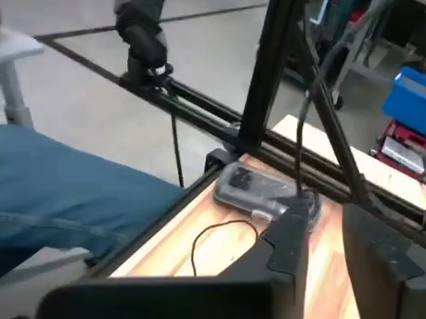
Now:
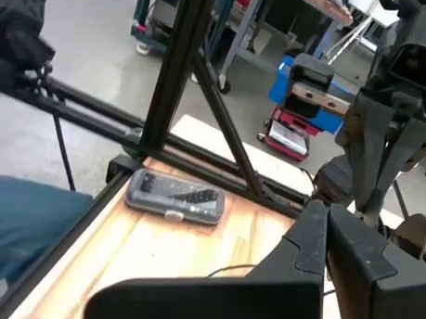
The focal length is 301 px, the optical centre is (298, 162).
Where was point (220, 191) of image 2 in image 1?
[317, 194]
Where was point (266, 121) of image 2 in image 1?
[379, 136]
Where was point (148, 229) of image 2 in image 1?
[233, 228]
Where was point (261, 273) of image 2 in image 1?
on the gripper
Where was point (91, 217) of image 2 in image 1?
[178, 208]
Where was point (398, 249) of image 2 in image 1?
on the gripper
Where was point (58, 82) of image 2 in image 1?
[175, 80]
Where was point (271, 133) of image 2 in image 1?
[384, 150]
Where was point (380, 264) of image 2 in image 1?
on the gripper
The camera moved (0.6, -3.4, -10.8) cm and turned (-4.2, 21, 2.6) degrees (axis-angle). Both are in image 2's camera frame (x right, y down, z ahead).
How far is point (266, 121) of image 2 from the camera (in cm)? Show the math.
In image 1: (379, 136)
Lens distortion: small
Corrected for the turn = (379, 136) rotated by (4.2, -21, -2.6) degrees = (265, 113)
Disparity in y = 113 - 121 = -8 px, too small to triangulate
Depth ~ 236.9 cm
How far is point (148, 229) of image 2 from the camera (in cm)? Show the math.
In image 1: (233, 228)
Lens distortion: small
Corrected for the turn = (233, 228) rotated by (4.2, -21, -2.6) degrees = (107, 220)
Disparity in x = 107 - 148 = -41 px
Pixels from centre = 107 - 298 = -191 px
Depth = (focal length * move right - pixels from centre * move ahead) / disparity = (301 * 0.6 - (-191) * (-10.8)) / (-41) = (180.6 - 2062.8) / (-41) = -1882.2 / (-41) = 45.9 cm
